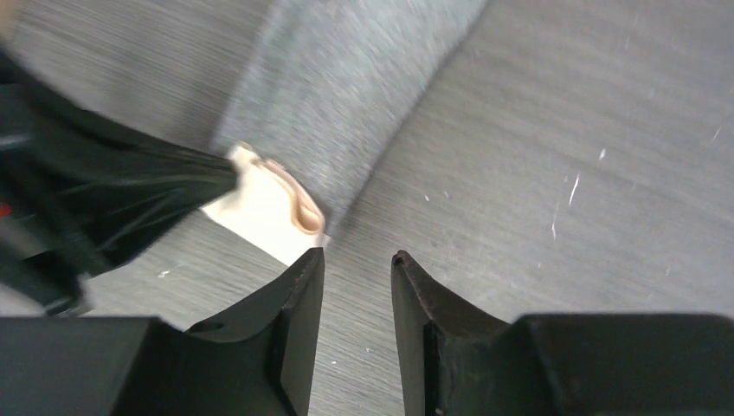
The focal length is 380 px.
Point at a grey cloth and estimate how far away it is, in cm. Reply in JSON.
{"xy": [347, 60], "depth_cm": 21.8}
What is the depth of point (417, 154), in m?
0.222
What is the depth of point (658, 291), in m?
0.224
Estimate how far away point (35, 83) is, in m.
0.127
